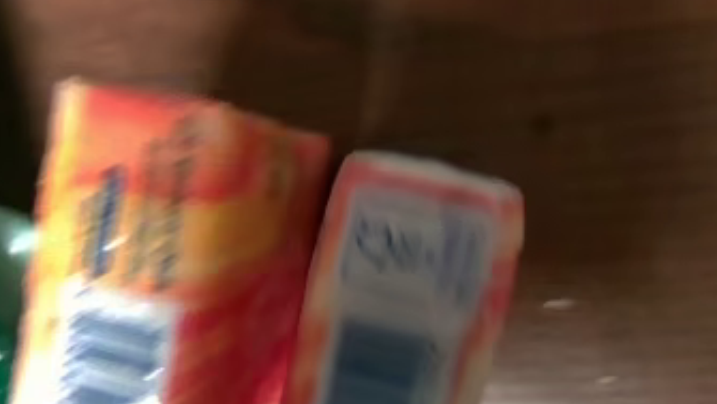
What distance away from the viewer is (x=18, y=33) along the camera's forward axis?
0.155m

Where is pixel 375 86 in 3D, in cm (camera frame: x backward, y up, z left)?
(-14.0, 2.3, -0.4)

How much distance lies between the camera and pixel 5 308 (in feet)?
0.438

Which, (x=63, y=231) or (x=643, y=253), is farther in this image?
(x=643, y=253)

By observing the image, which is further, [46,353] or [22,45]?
[22,45]

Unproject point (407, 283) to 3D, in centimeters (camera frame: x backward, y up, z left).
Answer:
(-8.7, -1.0, -0.6)

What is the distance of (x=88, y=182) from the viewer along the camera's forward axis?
0.311 feet

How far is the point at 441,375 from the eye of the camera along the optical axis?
0.087m

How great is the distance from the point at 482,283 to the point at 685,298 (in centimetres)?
6.4

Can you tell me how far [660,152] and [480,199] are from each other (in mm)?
61

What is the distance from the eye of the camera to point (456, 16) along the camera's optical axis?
0.136 m

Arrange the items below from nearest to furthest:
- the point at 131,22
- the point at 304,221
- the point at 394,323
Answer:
the point at 394,323 → the point at 304,221 → the point at 131,22

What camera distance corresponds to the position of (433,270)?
87 mm

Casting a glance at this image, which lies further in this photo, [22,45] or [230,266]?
[22,45]

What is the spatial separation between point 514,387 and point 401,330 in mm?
58

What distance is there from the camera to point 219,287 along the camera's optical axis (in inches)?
3.77

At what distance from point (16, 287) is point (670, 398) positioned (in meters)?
0.128

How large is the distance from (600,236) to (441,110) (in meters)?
0.040

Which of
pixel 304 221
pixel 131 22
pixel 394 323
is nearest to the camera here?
pixel 394 323

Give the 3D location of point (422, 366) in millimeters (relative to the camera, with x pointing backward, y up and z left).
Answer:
(-87, -21, -8)

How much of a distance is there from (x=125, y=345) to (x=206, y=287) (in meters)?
0.013

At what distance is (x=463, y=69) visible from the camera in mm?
136

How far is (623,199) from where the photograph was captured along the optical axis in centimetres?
13.0
